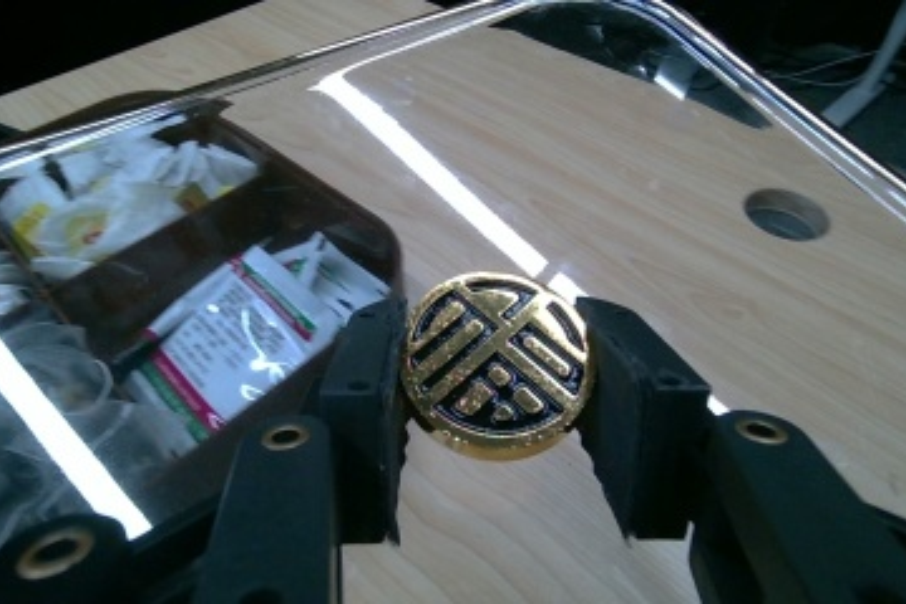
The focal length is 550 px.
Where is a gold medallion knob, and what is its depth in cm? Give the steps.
Location: (497, 363)
Edge pixels: (486, 455), (508, 275)
Span in pixels = √((508 - 486)² + (455 - 275)²) = 181 px
Real span ≈ 3.0 cm
Distance = focal length · real span / span in pixels = 550 · 3.0 / 181 = 9.1 cm
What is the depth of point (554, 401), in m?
0.082
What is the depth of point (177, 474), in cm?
18.1
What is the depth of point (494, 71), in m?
0.467
